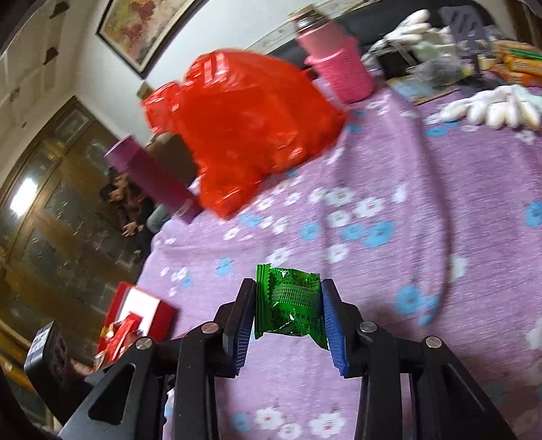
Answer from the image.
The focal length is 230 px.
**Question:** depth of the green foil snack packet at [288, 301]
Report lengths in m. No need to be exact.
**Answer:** 0.11 m.

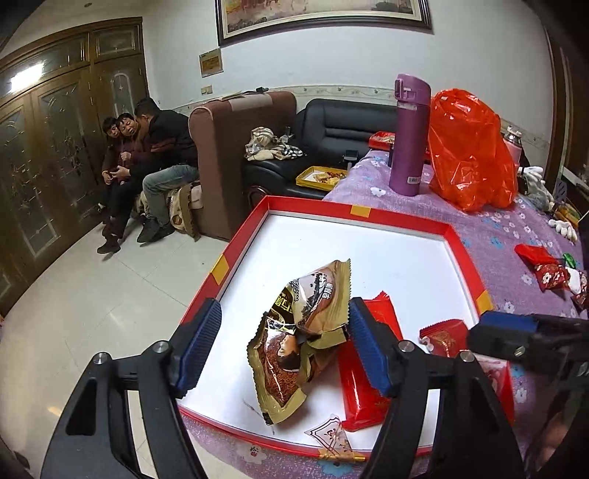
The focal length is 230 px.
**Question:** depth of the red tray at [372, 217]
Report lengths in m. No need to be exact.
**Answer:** 0.27 m.

